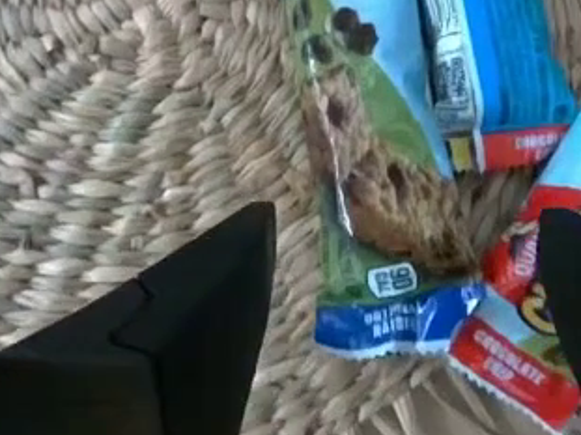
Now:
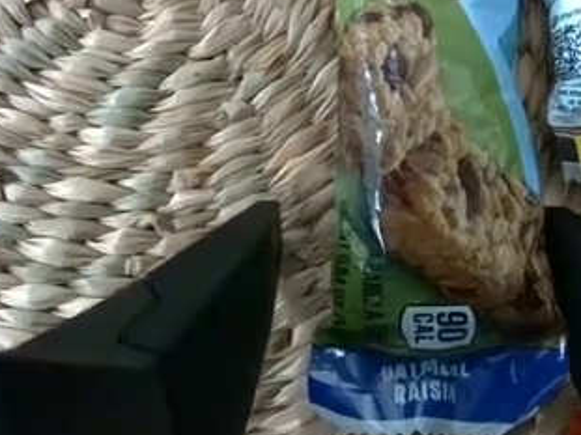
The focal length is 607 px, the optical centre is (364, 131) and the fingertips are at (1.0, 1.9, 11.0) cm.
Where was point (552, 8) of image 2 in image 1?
[434, 48]
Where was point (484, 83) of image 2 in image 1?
[398, 110]
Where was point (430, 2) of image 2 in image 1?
[352, 61]
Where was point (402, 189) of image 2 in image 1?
[351, 191]
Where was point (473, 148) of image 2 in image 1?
[397, 156]
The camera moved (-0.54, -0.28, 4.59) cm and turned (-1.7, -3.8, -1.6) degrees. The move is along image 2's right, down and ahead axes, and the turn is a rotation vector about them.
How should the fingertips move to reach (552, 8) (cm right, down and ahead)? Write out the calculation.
Match in image 1: (434, 48)
Lens distortion: small
Without the rotation = (434, 48) rotated by (1.7, 3.8, 1.6) degrees = (478, 31)
Shift in x = 478 - 552 = -74 px
Pixels from centre = 478 - 364 = 114 px
Depth = (focal length * move right - pixels from centre * move ahead) / shift = (607 * (-0.54) - 114 * 4.59) / (-74) = (-327.78 - 523.26) / (-74) = -851.04 / (-74) = 11.5 cm
Right of the camera = (x - centre x) * depth / focal length = (552 - 364) * 11.5 / 607 = 3.6 cm
Down from the camera = (y - centre y) * depth / focal length = (8 - 131) * 11.5 / 607 = -2.3 cm
From the fingertips = (right, down, depth) - fingertips = (3.6, -2.3, 11.5) - (1.0, 1.9, 11.0) = (2.6, -4.2, 0.5) cm
Between the fingers? no
